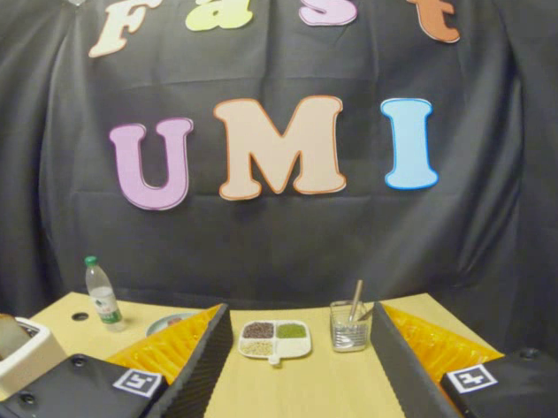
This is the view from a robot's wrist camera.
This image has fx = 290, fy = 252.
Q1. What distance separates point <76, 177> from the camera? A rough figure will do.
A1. 87 cm

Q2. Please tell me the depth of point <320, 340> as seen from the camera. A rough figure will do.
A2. 62 cm

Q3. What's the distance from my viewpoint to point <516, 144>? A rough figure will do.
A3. 73 cm

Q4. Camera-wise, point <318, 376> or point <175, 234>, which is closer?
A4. Point <318, 376>

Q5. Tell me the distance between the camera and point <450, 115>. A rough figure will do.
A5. 79 cm

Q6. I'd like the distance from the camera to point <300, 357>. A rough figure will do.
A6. 56 cm

